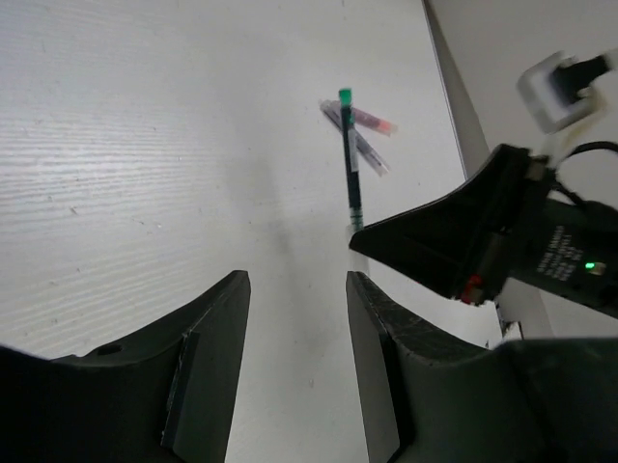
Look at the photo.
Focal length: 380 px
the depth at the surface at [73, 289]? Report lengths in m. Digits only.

0.209

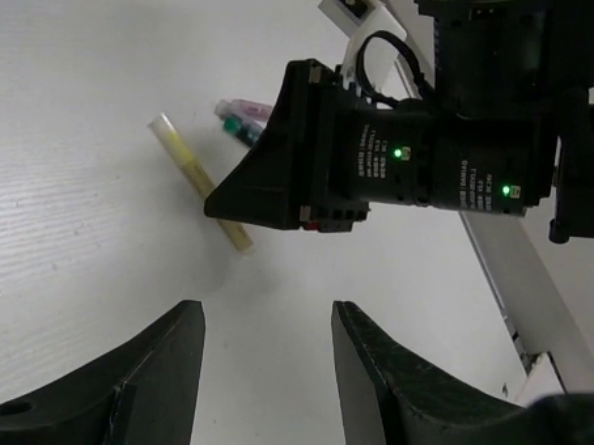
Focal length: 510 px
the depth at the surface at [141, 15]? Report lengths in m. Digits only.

0.393

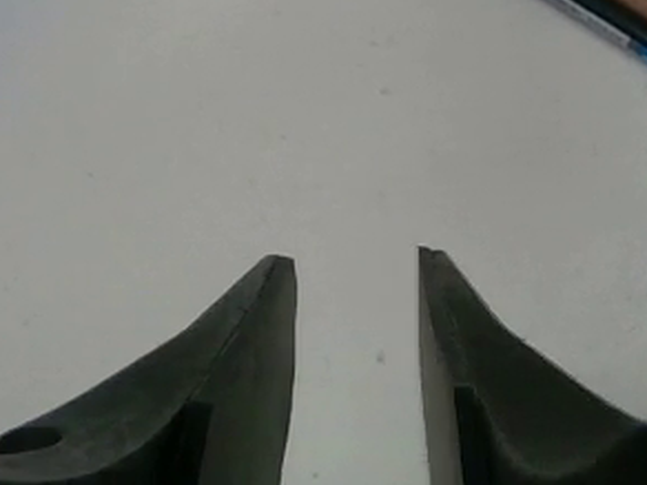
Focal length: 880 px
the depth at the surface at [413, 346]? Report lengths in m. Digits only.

0.295

